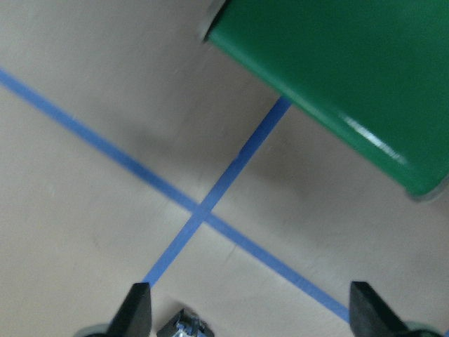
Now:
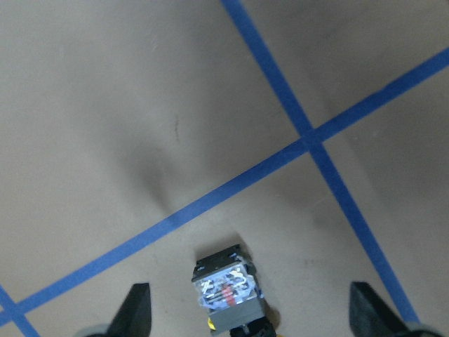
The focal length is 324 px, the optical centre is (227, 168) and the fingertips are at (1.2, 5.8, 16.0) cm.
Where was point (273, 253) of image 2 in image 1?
[212, 305]
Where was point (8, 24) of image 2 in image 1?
out of view
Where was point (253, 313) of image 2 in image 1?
out of view
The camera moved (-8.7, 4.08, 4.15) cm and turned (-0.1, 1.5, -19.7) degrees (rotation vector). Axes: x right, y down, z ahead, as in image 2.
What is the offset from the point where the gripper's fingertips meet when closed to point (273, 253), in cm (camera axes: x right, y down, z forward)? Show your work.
Match in image 1: (212, 305)
Lens distortion: small
With the camera's turn undone = (212, 305) rotated by (0.1, -1.5, 19.7) degrees = (158, 290)
Shift in x = 158 - 273 = -115 px
Pixels from centre = 158 - 227 = -69 px
Depth = (focal length × move right - pixels from centre × move ahead) / shift = (324 × (-8.7) - (-69) × 4.15) / (-115) = (-2818.8 - (-286.35)) / (-115) = -2532.45 / (-115) = 22.0 cm
Right of the camera = (x - centre x) × depth / focal length = (273 - 227) × 22.0 / 324 = 3.1 cm
Down from the camera = (y - centre y) × depth / focal length = (253 - 168) × 22.0 / 324 = 5.8 cm
From the fingertips = (right, down, depth) - fingertips = (3.1, 5.8, 22.0) - (1.2, 5.8, 16.0) = (1.9, 0.0, 6.0) cm
Between the fingers? no
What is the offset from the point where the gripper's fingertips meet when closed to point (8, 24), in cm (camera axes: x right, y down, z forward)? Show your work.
Match in image 1: out of view, so can't triangulate
Depth ≈ 19.4 cm
Right of the camera = (x - centre x) × depth / focal length = (8 - 227) × 19.4 / 324 = -13.1 cm
Down from the camera = (y - centre y) × depth / focal length = (24 - 168) × 19.4 / 324 = -8.6 cm
From the fingertips = (right, down, depth) - fingertips = (-13.1, -8.6, 19.4) - (1.2, 5.8, 16.0) = (-14.3, -14.4, 3.4) cm
Between the fingers? no
